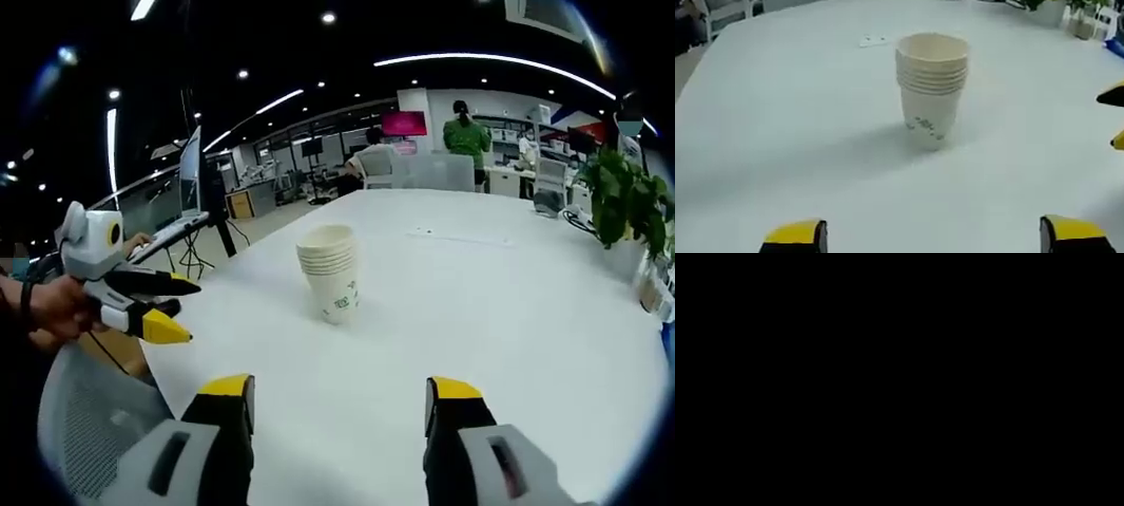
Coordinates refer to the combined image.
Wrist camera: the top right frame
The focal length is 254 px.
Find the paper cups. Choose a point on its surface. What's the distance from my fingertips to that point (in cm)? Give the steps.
Where the fingertips would meet: at (928, 203), depth ≈ 12.4 cm
Paper cups: at (930, 86), depth ≈ 23.8 cm
Ahead = object depth − fingertip depth = 23.8 − 12.4 = 11.4 cm
Right of the fingertips ≈ -0.1 cm
Down from the fingertips ≈ -6.8 cm
Total distance = √(ahead² + right² + down²) = √(11.4² + (-0.1)² + (-6.8)²) = 13.3 cm
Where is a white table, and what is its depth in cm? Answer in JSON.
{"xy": [783, 176], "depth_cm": 24.8}
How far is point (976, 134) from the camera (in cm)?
32.5
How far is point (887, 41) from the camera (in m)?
0.576
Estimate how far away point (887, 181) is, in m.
0.258
